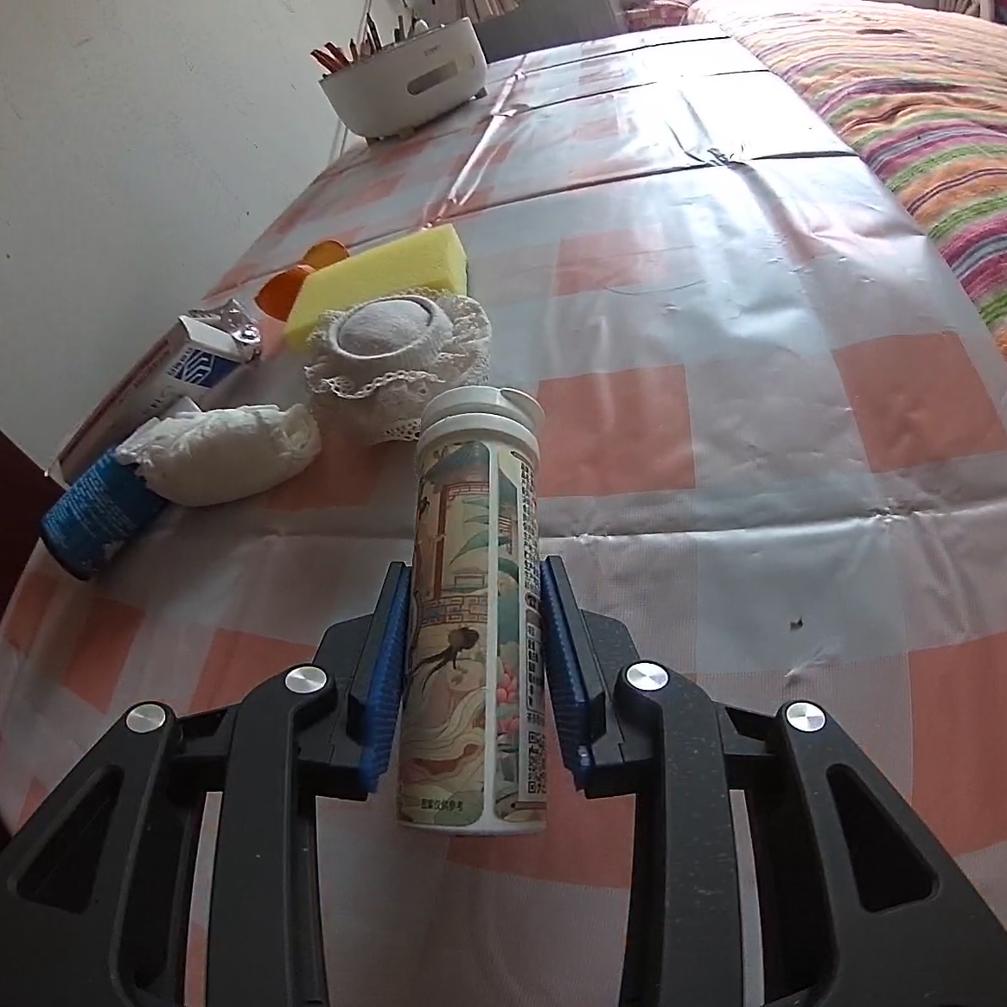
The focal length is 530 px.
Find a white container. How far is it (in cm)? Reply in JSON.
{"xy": [470, 767], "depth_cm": 8.1}
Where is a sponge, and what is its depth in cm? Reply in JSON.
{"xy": [427, 259], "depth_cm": 24.5}
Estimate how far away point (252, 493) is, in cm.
21.9
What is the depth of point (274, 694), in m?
0.074
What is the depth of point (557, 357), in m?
0.208
